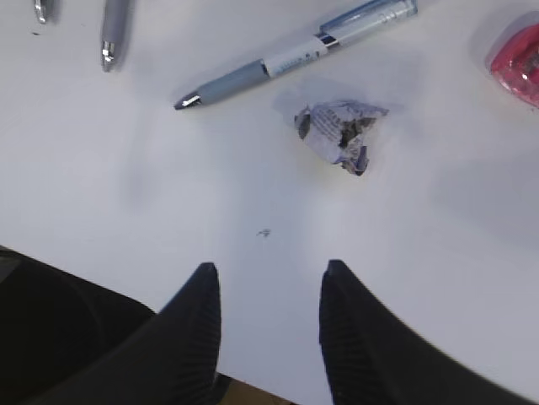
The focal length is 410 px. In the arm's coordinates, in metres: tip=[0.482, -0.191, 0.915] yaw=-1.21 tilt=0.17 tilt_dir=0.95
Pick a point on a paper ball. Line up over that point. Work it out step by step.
Paper ball: pixel (338, 130)
Going straight down, the gripper lands at: (282, 169)
Gap right in the picture ≈ 0.029 m
Gap up in the picture ≈ 0.028 m
Picture right, in the arm's axes = (cos(yaw), sin(yaw)) = (cos(-1.21), sin(-1.21)) = (0.353, -0.936)
Picture up, in the arm's axes = (-sin(yaw), cos(yaw)) = (0.936, 0.353)
Move = gap right × picture right + gap up × picture up = 0.029 × (0.353, -0.936) + 0.028 × (0.936, 0.353) = (0.036, -0.017) m
Goal = tip + move = (0.482, -0.191) + (0.036, -0.017) = (0.518, -0.208) m
Distance to move = √(0.036² + (-0.017)²) = 0.040 m
Lined up to begin with (within 0.02 m)? 0.040 ≥ 0.02, so no
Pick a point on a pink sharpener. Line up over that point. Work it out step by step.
Pink sharpener: pixel (518, 56)
Going straight down, the gripper lands at: (282, 169)
Gap right in the picture ≈ 0.118 m
Gap up in the picture ≈ 0.062 m
Picture right, in the arm's axes = (cos(yaw), sin(yaw)) = (cos(-1.21), sin(-1.21)) = (0.353, -0.936)
Picture up, in the arm's axes = (-sin(yaw), cos(yaw)) = (0.936, 0.353)
Move = gap right × picture right + gap up × picture up = 0.118 × (0.353, -0.936) + 0.062 × (0.936, 0.353) = (0.100, -0.089) m
Goal = tip + move = (0.482, -0.191) + (0.100, -0.089) = (0.582, -0.280) m
Distance to move = √(0.100² + (-0.089)²) = 0.134 m
Lined up to begin with (within 0.02 m)? 0.134 ≥ 0.02, so no
